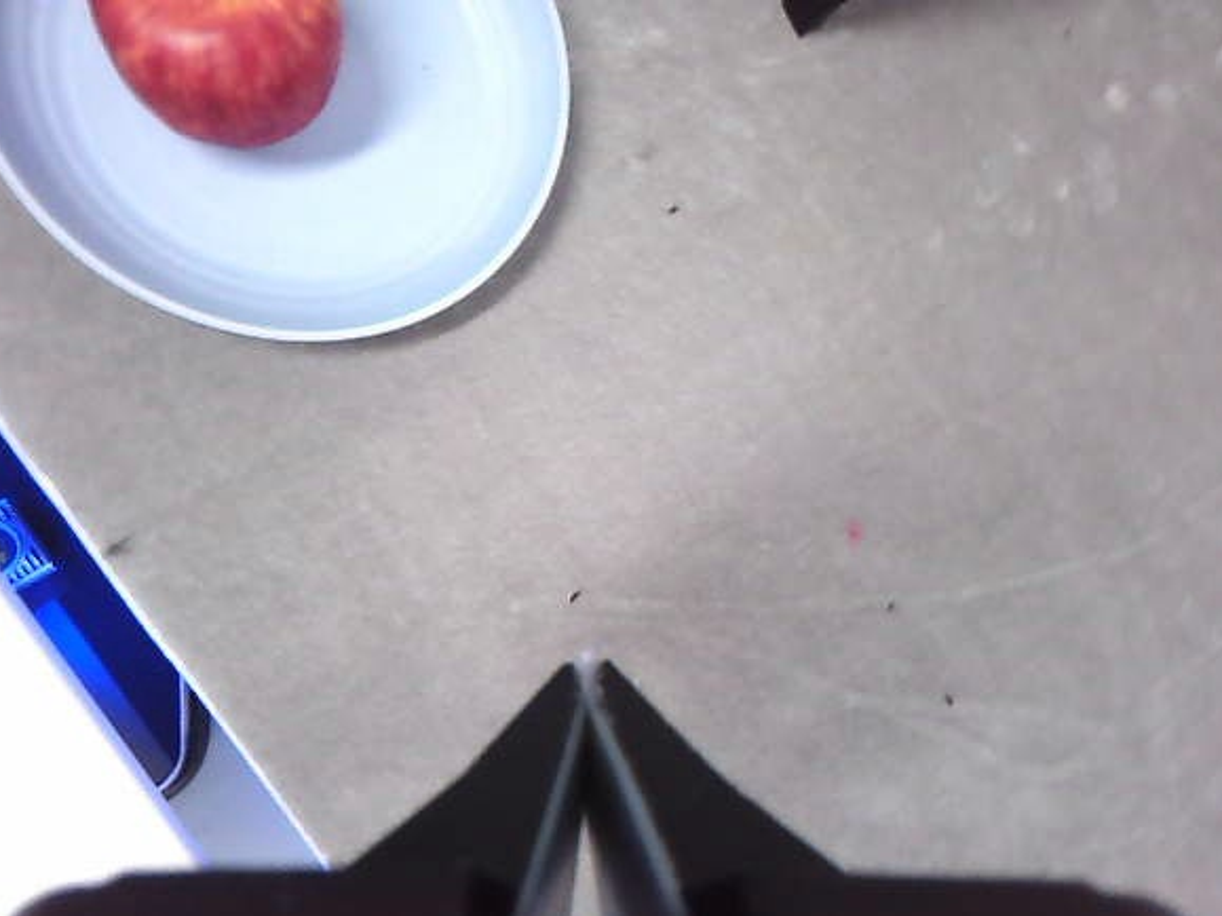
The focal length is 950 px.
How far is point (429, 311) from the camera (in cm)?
34.3
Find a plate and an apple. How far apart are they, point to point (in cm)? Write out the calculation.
Plate: at (395, 191), depth ≈ 35.6 cm
Apple: at (220, 64), depth ≈ 27.7 cm
Offset across the image ≈ 3.6 cm
Depth offset = 35.6 − 27.7 = 7.9 cm
Straight-line distance = √(offset across the image² + depth offset²) = √(3.6² + 7.9²) = 8.7 cm
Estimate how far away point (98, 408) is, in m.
0.319
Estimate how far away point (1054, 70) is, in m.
0.469
